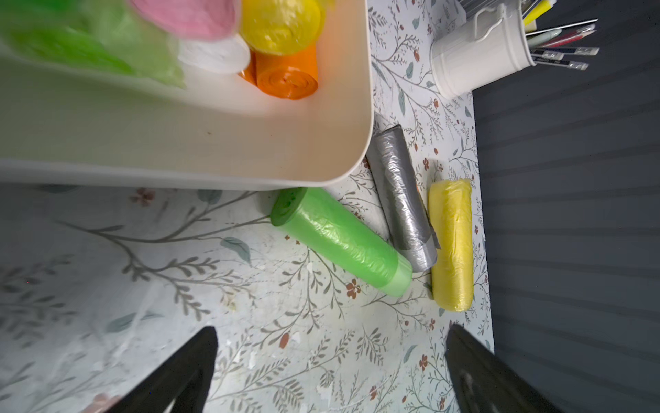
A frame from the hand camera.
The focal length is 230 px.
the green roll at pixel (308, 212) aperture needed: 4 cm
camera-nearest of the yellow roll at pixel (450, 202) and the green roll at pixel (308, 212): the green roll
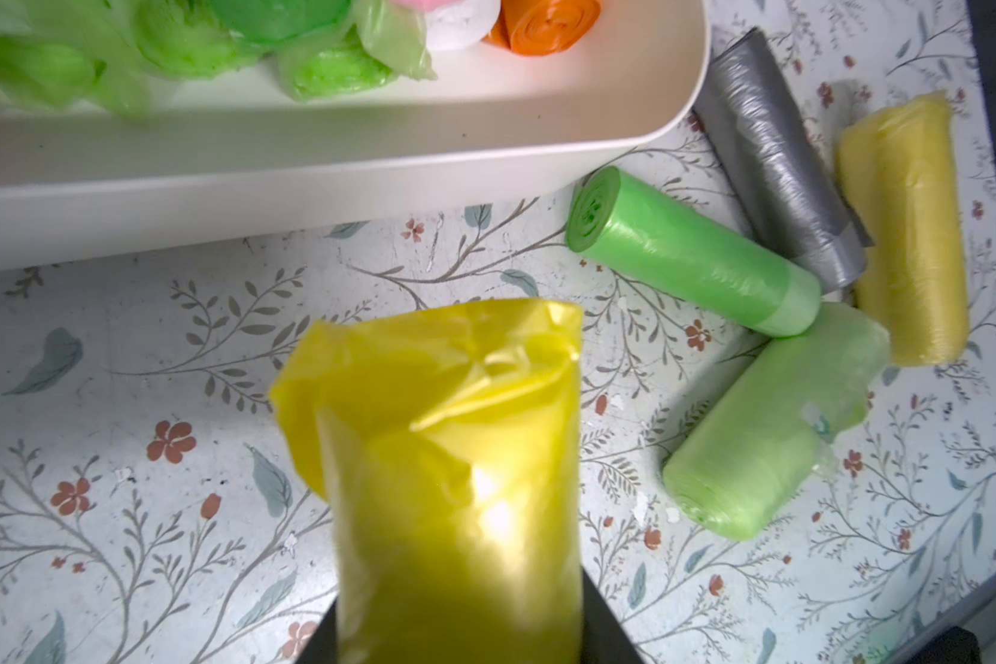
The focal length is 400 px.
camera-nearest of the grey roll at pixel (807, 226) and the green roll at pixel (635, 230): the green roll
